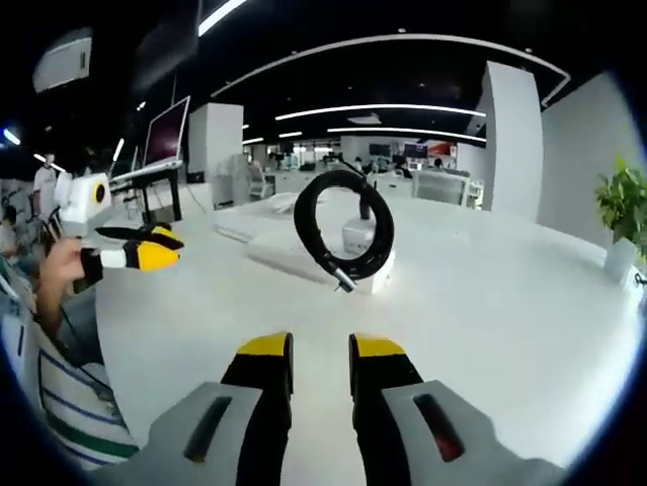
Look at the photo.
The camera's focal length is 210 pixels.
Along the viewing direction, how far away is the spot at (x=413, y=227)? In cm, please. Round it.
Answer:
49
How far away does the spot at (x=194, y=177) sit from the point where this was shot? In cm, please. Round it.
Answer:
413
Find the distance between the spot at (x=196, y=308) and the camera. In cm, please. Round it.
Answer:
20
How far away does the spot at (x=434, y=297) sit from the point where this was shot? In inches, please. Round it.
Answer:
9
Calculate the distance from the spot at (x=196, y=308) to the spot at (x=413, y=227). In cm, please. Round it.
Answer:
47
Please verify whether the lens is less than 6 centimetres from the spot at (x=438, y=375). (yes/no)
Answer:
No.
